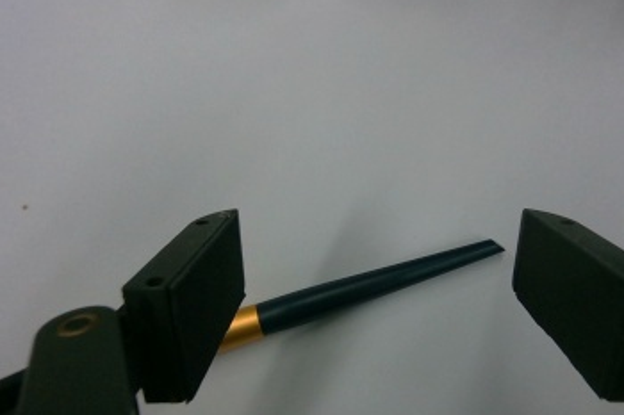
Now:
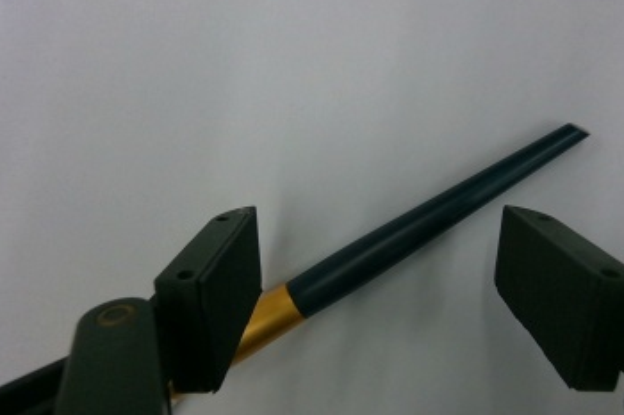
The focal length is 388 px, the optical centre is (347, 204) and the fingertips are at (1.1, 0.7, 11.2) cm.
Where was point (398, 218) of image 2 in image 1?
[348, 277]
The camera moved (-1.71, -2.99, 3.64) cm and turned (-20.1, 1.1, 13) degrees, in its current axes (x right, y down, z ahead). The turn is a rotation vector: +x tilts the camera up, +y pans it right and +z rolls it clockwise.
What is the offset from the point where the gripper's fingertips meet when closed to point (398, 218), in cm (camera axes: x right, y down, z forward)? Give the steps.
In image 1: (348, 277)
Lens distortion: small
With the camera's turn undone = (348, 277) rotated by (20.1, -1.1, -13) degrees = (341, 139)
Parallax in y = 139 - 218 = -79 px
Pixels from centre = 139 - 204 = -65 px
Depth = (focal length · move down - pixels from centre · move ahead) / parallax = (388 · (-2.99) - (-65) · 3.64) / (-79) = (-1160.12 - (-236.6)) / (-79) = -923.52 / (-79) = 11.7 cm
Right of the camera = (x - centre x) · depth / focal length = (398 - 347) · 11.7 / 388 = 1.5 cm
Down from the camera = (y - centre y) · depth / focal length = (218 - 204) · 11.7 / 388 = 0.4 cm
Offset = (right, down, depth) - fingertips = (1.5, 0.4, 11.7) - (1.1, 0.7, 11.2) = (0.4, -0.3, 0.5) cm
Between the fingers? maybe
